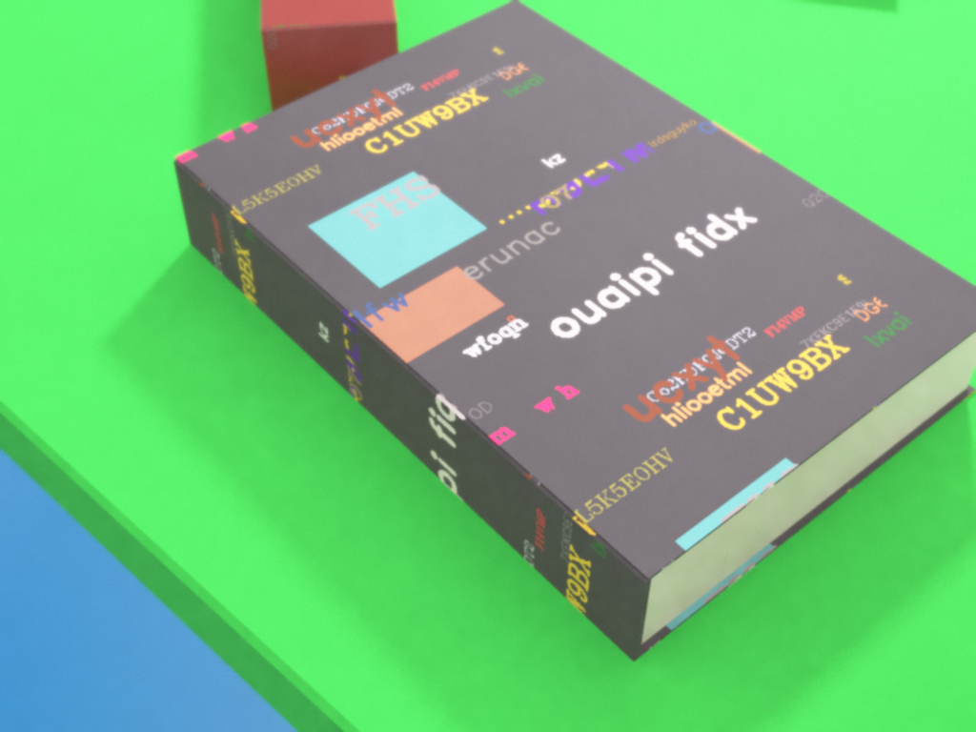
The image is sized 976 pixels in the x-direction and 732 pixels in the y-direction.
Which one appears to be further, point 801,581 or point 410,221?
point 410,221

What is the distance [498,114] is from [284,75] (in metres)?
0.09

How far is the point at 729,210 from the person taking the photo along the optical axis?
1.316 ft

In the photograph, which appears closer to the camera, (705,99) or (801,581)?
(801,581)

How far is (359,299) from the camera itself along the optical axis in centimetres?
37.5

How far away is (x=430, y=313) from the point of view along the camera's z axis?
14.61 inches

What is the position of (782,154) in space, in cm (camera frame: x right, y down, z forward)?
(10.2, -7.3, 47.5)

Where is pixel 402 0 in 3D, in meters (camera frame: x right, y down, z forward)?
(-0.034, -0.144, 0.543)

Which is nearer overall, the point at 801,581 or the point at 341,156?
the point at 801,581

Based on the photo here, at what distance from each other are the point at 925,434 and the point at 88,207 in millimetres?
274

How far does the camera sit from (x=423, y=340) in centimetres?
36.4

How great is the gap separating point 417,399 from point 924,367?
132mm

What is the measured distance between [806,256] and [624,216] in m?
0.05

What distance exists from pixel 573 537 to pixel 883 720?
0.09 m

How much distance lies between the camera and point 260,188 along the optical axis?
0.41 meters

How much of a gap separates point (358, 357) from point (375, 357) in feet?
0.03

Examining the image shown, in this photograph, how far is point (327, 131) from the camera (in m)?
0.43

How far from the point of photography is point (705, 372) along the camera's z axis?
1.169ft

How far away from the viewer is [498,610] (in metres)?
0.35

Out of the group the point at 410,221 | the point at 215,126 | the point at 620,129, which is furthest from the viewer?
the point at 215,126

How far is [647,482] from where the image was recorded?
0.33 m

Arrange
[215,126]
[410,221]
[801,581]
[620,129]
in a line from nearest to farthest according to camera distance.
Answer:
[801,581]
[410,221]
[620,129]
[215,126]

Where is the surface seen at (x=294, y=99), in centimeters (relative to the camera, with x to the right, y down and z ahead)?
(-6.7, -9.3, 47.8)
